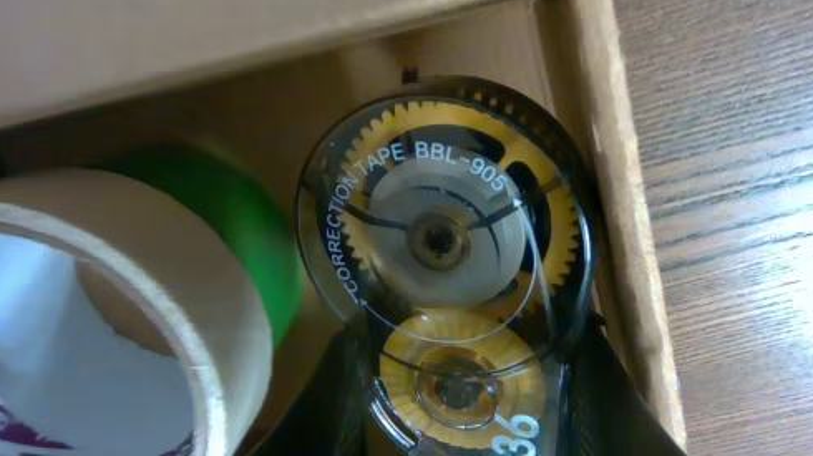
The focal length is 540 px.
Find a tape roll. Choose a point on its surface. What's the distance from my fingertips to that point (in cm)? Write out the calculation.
Where the fingertips would meet: pixel (468, 353), depth: about 9.5 cm
Tape roll: pixel (93, 214), depth: about 11.0 cm
Forward = object depth - fingertip depth = 11.0 - 9.5 = 1.5 cm
Right of the fingertips: about -7.8 cm
Down from the fingertips: about -2.3 cm
Distance = sqrt(forward^2 + right^2 + down^2) = sqrt(1.5^2 + (-7.8)^2 + (-2.3)^2) = 8.3 cm
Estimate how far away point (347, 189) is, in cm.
8.4
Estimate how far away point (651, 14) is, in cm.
15.9
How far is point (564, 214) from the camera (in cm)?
7.9
